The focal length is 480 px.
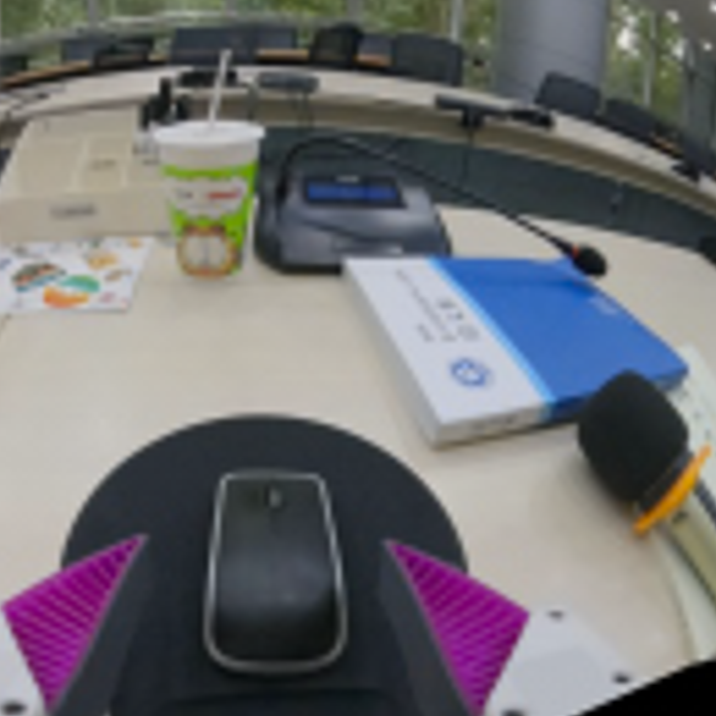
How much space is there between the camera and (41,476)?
0.233 metres

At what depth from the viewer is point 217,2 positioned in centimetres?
379.0

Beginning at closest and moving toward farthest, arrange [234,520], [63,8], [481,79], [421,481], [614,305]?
[234,520], [421,481], [614,305], [63,8], [481,79]

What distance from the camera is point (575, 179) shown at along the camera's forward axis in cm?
217.4

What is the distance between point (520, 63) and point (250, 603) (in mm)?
4299

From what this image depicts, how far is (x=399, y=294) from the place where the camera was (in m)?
0.400

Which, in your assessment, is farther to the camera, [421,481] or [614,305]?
[614,305]

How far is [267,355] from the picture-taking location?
0.352 metres

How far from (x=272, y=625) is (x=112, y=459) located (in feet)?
0.472

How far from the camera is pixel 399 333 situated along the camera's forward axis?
35.6 cm

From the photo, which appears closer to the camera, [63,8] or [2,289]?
[2,289]

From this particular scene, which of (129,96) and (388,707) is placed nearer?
(388,707)

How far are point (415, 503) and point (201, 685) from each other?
15.1 cm

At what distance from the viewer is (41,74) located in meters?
2.411

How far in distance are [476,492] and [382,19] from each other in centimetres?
566.4

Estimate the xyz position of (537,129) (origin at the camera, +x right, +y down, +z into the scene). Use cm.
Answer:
(71.5, -84.8, 158.7)

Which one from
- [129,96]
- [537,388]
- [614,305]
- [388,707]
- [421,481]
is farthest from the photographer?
[129,96]

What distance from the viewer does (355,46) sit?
240.9cm

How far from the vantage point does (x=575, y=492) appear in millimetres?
294

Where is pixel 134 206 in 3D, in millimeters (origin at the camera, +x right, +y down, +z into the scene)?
(-230, -164, 454)

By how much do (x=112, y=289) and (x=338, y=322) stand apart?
204mm

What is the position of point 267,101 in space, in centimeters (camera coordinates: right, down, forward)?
(-24.9, -79.8, 133.1)

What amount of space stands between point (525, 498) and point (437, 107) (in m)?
1.503
